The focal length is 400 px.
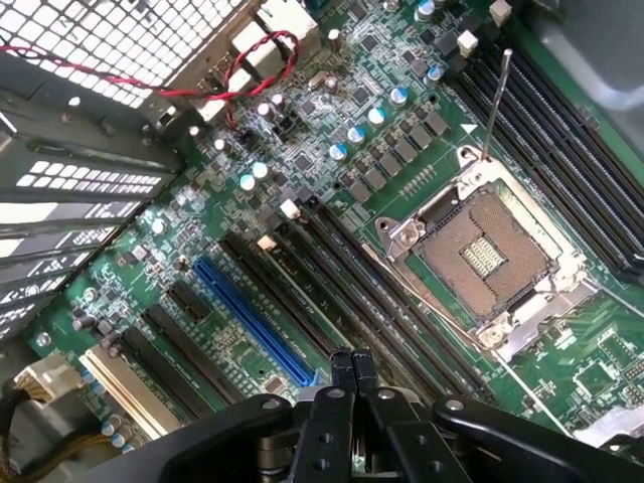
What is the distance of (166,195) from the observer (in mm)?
220

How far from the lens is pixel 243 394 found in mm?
227

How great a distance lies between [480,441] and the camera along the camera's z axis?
93mm

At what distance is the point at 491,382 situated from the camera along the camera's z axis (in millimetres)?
216

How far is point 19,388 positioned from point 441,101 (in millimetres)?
255

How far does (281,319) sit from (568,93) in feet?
0.623

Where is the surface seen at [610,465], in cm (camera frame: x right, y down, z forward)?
(5.6, 4.3, 7.7)

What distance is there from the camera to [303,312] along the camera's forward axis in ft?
0.706

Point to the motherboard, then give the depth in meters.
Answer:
[251,351], 0.225 meters

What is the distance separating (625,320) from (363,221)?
148 millimetres

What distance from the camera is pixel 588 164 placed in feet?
0.647

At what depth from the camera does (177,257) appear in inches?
8.76

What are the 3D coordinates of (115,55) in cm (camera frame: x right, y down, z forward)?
(-7.4, -6.8, 14.0)

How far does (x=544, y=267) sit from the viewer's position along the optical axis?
20.6 cm

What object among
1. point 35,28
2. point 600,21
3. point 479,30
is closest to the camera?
point 35,28

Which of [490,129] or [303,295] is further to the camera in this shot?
[303,295]

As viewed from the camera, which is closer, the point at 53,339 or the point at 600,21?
the point at 600,21

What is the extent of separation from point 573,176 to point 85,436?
300 mm
